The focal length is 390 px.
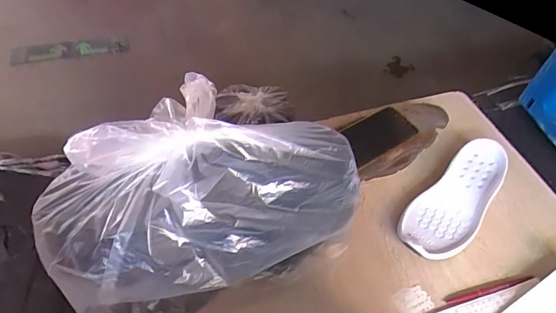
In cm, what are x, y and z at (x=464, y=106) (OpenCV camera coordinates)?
(38.3, -10.3, 80.4)

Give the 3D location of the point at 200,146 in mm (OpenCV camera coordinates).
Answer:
(-66, -9, 330)

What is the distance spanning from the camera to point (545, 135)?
2.701ft

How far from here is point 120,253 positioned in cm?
32.9

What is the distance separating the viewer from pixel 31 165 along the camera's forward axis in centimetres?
125.9

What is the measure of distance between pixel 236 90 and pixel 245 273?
1172 millimetres

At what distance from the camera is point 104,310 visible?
468 mm

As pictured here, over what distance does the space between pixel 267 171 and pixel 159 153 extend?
0.100 meters

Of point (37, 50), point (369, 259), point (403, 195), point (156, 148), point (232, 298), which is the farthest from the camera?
point (37, 50)

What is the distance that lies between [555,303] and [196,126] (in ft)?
1.777

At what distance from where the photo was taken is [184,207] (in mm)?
304

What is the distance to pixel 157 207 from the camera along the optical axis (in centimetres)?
32.0

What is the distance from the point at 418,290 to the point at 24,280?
1059 mm

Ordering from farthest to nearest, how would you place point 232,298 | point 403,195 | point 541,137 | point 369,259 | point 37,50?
point 37,50 > point 541,137 > point 403,195 > point 369,259 > point 232,298

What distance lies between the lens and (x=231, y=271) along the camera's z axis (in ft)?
1.195

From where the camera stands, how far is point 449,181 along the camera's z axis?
650mm

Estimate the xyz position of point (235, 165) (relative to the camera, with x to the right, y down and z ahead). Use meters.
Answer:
(-0.038, 0.008, 0.344)

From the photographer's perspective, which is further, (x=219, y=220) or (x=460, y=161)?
(x=460, y=161)

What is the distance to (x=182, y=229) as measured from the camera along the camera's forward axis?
12.35 inches

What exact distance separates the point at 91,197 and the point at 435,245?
47.7 cm

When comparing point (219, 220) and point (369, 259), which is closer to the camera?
point (219, 220)

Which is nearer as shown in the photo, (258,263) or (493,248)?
(258,263)

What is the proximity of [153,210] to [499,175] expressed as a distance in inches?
22.75
